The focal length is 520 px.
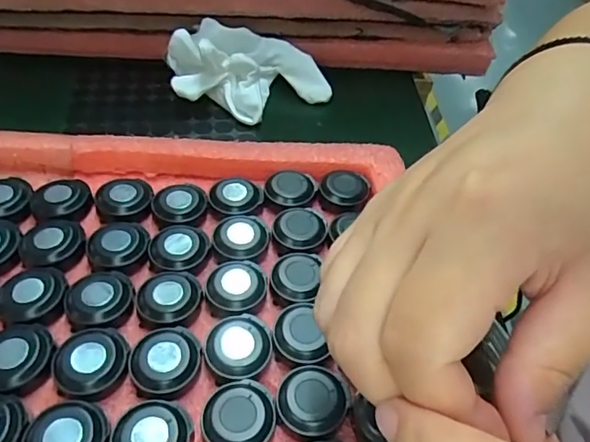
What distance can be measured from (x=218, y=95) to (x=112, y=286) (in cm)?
19.5

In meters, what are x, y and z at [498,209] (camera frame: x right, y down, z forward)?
(0.050, -0.003, 0.127)

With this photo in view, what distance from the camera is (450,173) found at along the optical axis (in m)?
0.144

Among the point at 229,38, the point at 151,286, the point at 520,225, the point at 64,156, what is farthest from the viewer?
the point at 229,38

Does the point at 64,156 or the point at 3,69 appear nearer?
the point at 64,156

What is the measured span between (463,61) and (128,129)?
0.312 m

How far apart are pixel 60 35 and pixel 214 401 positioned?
1.050 ft

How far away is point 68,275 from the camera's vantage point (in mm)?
260

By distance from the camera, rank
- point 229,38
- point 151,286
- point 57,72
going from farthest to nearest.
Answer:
point 57,72, point 229,38, point 151,286

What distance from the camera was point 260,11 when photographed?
0.389 m

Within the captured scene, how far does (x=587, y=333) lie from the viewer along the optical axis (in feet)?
0.467

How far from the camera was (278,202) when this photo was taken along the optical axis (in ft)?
0.975

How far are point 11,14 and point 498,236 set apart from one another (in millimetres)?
384

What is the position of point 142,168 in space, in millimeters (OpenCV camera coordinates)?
(-91, -32, 313)

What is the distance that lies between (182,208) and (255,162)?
0.055 meters

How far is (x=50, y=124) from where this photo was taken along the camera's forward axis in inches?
18.89

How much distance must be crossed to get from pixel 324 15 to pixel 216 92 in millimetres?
102

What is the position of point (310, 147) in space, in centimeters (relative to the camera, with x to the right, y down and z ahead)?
(1.0, -4.5, 31.9)

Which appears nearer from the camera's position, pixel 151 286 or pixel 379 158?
pixel 151 286

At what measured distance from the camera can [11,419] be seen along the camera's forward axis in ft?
0.675

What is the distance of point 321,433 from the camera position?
0.693ft

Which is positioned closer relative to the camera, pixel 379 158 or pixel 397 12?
pixel 379 158

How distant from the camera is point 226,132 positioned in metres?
0.377
